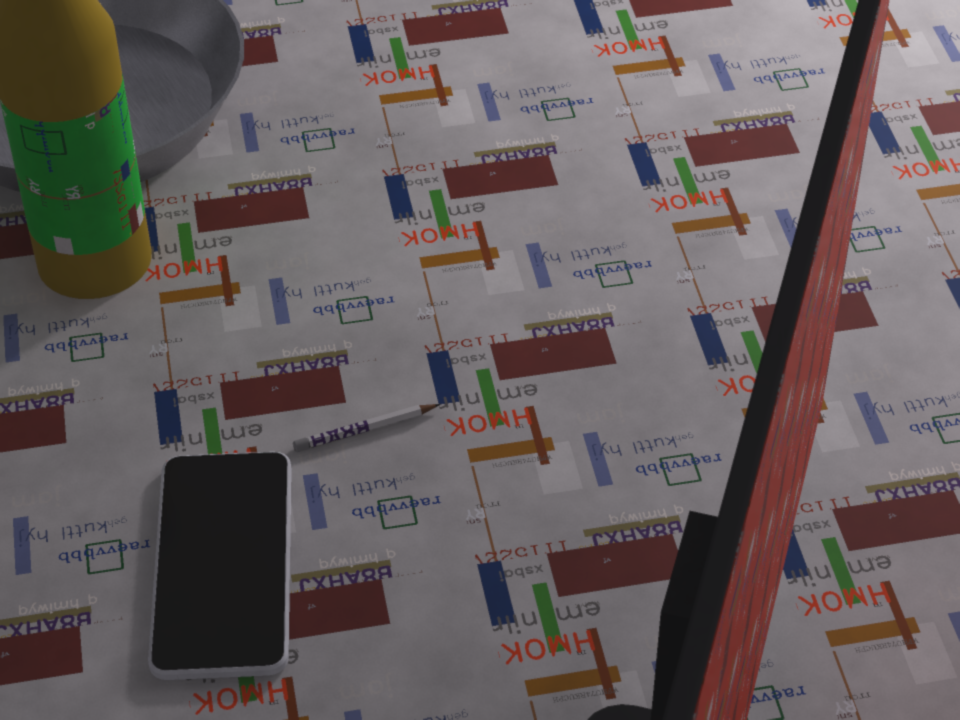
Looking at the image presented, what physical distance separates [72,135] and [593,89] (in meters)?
0.41

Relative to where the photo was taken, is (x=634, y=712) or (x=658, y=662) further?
(x=634, y=712)

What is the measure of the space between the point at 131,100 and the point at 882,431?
590 mm

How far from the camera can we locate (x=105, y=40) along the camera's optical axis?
4.086ft

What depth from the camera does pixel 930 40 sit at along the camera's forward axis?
5.076ft

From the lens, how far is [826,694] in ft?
3.76

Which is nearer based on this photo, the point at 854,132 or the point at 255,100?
the point at 854,132

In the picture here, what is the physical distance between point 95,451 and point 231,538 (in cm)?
11.7

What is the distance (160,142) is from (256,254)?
13.4cm

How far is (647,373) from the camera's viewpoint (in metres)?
1.31

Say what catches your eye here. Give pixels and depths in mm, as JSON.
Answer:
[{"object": "pencil", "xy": [361, 427], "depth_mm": 1277}]

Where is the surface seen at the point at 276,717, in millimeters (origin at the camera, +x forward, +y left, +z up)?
(1139, 111, -195)

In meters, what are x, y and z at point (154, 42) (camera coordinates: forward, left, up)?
(1.545, 0.241, 0.235)

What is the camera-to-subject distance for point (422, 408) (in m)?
1.29

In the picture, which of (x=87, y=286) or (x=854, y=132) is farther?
(x=87, y=286)

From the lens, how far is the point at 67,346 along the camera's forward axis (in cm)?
133.5

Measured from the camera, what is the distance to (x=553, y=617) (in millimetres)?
1184

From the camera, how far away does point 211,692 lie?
1.15m
